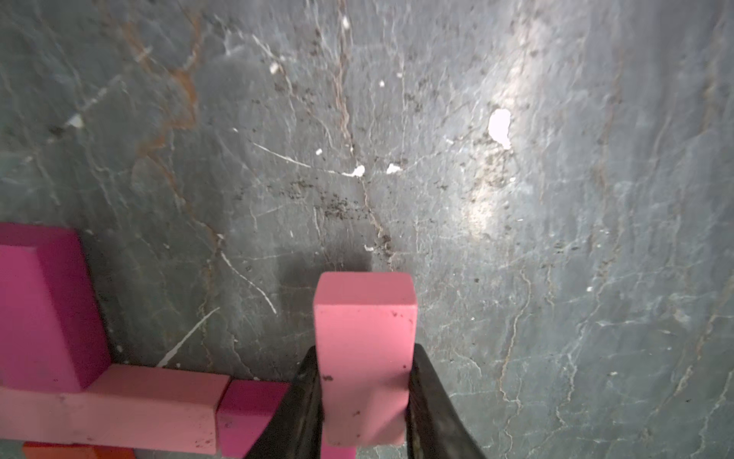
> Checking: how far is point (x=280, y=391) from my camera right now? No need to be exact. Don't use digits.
One hundred sixteen millimetres
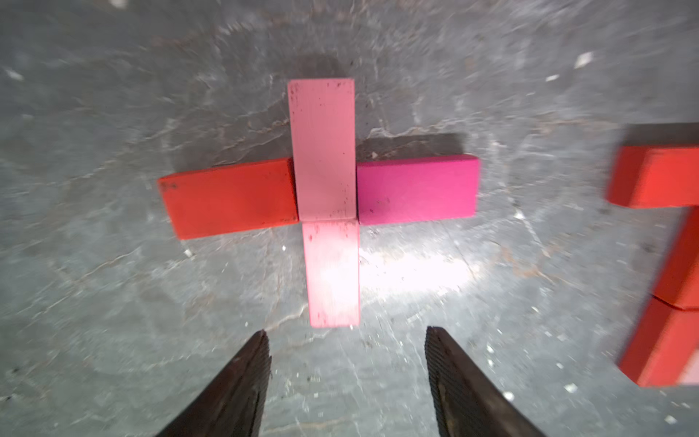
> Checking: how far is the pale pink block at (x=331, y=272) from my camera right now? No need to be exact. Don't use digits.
One hundred thirty millimetres
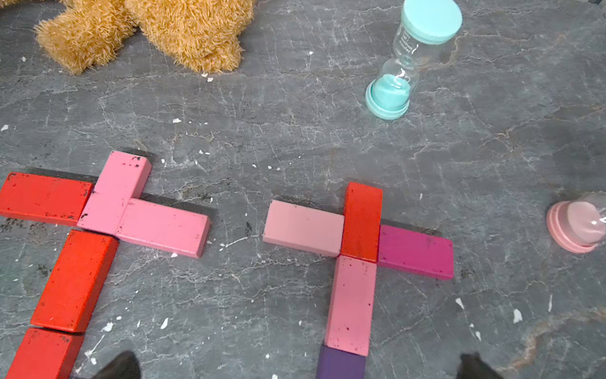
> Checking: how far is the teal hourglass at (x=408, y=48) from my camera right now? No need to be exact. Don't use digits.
Two hundred forty-four millimetres
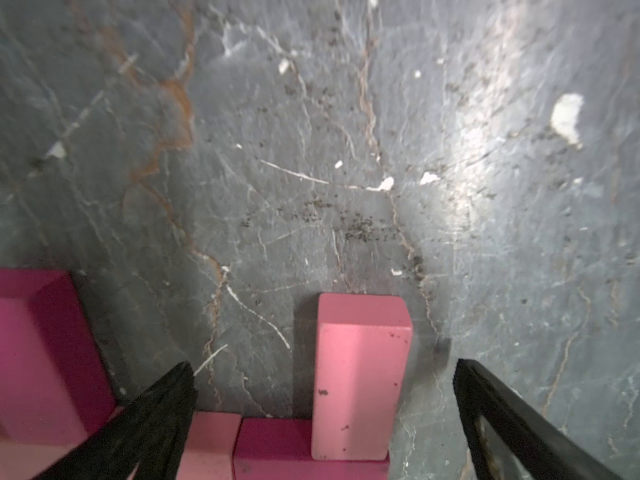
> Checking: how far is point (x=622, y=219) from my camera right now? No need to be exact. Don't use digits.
Eighty millimetres
